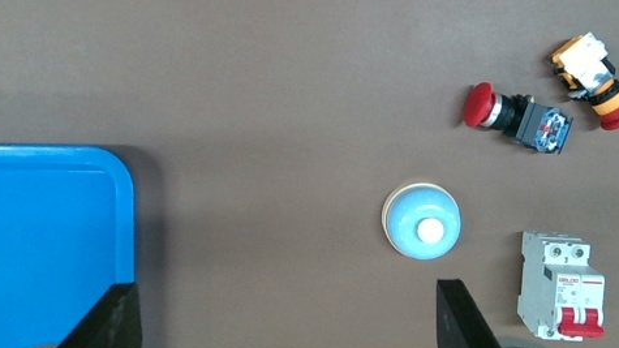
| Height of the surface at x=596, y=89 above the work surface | 28 mm |
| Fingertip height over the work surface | 267 mm |
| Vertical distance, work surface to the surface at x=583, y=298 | 65 mm |
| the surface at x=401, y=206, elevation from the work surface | 28 mm |
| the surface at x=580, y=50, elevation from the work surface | 27 mm |
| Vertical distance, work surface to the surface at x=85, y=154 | 33 mm |
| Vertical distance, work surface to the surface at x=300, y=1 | 0 mm |
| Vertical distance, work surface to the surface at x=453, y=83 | 0 mm |
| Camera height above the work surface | 428 mm |
